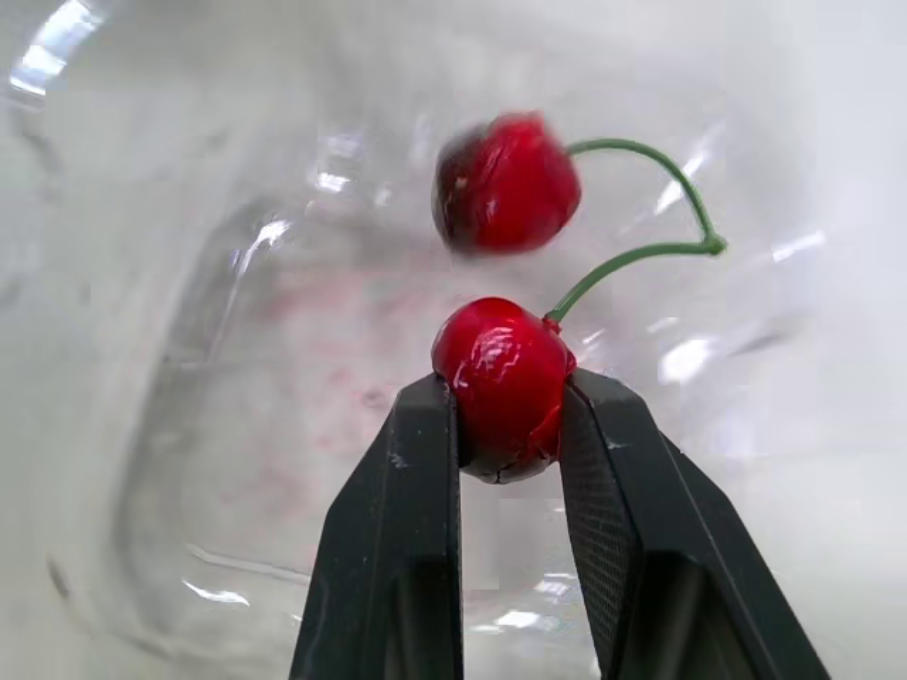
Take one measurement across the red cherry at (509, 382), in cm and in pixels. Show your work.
Real size ≈ 3.1 cm
Opposite edges: (484, 299), (537, 472)
Size in pixels = √((537 − 484)² + (472 − 299)²) = 181 px
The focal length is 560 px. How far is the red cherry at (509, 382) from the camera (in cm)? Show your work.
Distance from the camera = focal length × real size ÷ size in pixels = 560 × 3.1 ÷ 181 = 9.6 cm
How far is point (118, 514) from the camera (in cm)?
15.4
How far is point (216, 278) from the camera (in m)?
0.171
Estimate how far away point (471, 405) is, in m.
0.088
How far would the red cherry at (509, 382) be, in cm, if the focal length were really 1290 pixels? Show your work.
Distance from the camera = focal length × real size ÷ size in pixels = 1290 × 3.1 ÷ 181 = 22.1 cm
